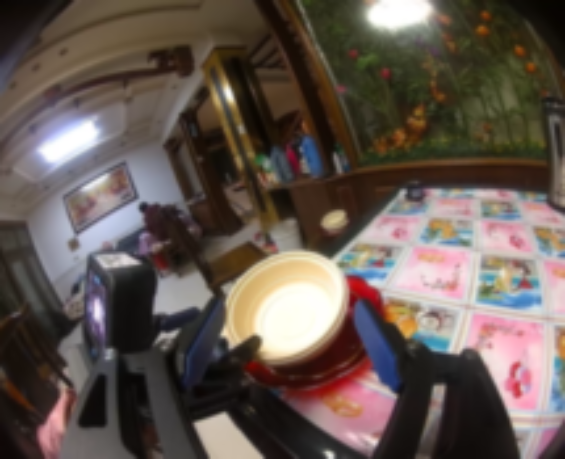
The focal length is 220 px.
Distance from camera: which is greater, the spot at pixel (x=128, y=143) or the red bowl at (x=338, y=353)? the spot at pixel (x=128, y=143)
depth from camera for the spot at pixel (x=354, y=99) 1.27 metres
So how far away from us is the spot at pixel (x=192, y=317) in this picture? 0.22 metres
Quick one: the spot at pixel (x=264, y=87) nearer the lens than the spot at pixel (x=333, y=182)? no
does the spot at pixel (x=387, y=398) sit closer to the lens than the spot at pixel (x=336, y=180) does yes
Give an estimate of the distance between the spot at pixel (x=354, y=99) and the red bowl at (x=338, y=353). 1.63 metres
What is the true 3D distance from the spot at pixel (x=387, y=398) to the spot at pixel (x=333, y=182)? 1.58 metres
